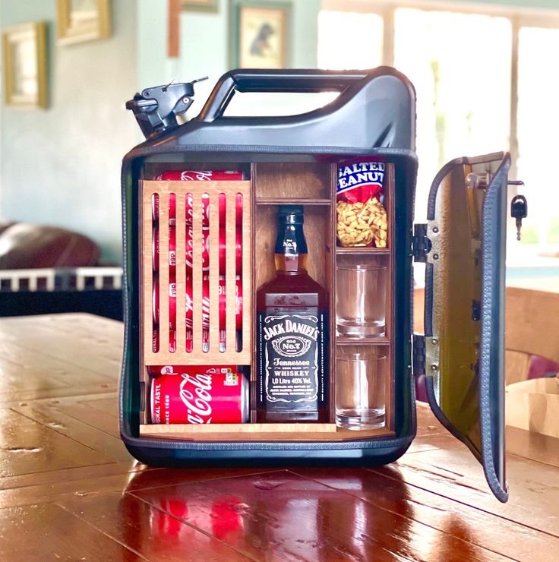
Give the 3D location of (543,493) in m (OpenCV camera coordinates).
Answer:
(0.21, 0.17, 0.71)

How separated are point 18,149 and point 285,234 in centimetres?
520

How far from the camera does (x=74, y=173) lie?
500 cm

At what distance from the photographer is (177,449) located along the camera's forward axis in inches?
30.4

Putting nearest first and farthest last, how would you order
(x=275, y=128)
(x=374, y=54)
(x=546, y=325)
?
(x=275, y=128)
(x=546, y=325)
(x=374, y=54)

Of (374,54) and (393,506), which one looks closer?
(393,506)

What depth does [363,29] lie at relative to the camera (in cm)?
552

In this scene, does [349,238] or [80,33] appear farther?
[80,33]

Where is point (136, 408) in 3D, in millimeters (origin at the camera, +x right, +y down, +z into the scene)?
(-132, 118, 810)

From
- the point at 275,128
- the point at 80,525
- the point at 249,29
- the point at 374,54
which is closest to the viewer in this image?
the point at 80,525

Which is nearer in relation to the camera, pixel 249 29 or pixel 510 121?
pixel 249 29

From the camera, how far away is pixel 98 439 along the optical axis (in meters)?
0.91

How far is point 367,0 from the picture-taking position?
546 centimetres

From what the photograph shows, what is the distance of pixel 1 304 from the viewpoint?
12.0ft

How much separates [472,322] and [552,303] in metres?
0.92

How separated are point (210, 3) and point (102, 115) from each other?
82 cm

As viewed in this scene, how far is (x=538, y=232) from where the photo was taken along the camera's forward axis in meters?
6.29

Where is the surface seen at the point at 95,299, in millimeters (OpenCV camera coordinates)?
(-808, 82, 3852)

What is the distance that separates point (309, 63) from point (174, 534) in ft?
14.8

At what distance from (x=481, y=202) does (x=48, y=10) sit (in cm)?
503

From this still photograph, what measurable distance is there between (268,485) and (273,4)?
439 cm

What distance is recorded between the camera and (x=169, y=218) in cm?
81

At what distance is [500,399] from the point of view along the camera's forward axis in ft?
2.21
